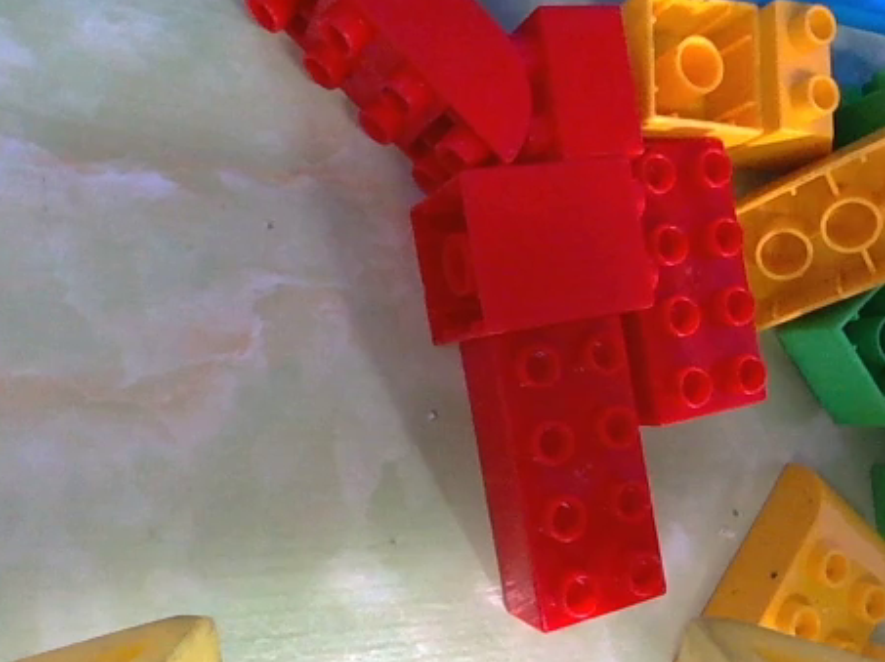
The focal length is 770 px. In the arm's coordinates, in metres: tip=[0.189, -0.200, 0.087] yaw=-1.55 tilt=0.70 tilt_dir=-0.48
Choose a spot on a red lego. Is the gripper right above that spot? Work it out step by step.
Red lego: at (549, 387)
Going straight down, the gripper lands at: (320, 535)
Gap right in the picture ≈ 0.044 m
Gap up in the picture ≈ 0.032 m
Picture right, in the arm's axes = (cos(yaw), sin(yaw)) = (cos(-1.55), sin(-1.55)) = (0.021, -1.000)
Picture up, in the arm's axes = (-sin(yaw), cos(yaw)) = (1.000, 0.021)
Move = gap right × picture right + gap up × picture up = 0.044 × (0.021, -1.000) + 0.032 × (1.000, 0.021) = (0.033, -0.043) m
Goal = tip + move = (0.189, -0.200) + (0.033, -0.043) = (0.222, -0.243) m
Distance to move = √(0.033² + (-0.043)²) = 0.054 m
Lined up (within 0.02 m)? 0.054 ≥ 0.02, so no
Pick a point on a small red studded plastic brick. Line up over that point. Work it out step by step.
Small red studded plastic brick: at (694, 348)
Going straight down, the gripper lands at: (320, 535)
Gap right in the picture ≈ 0.080 m
Gap up in the picture ≈ 0.042 m
Picture right, in the arm's axes = (cos(yaw), sin(yaw)) = (cos(-1.55), sin(-1.55)) = (0.021, -1.000)
Picture up, in the arm's axes = (-sin(yaw), cos(yaw)) = (1.000, 0.021)
Move = gap right × picture right + gap up × picture up = 0.080 × (0.021, -1.000) + 0.042 × (1.000, 0.021) = (0.044, -0.079) m
Goal = tip + move = (0.189, -0.200) + (0.044, -0.079) = (0.233, -0.279) m
Distance to move = √(0.044² + (-0.079)²) = 0.090 m
Lined up to begin with (within 0.02 m)? 0.090 ≥ 0.02, so no
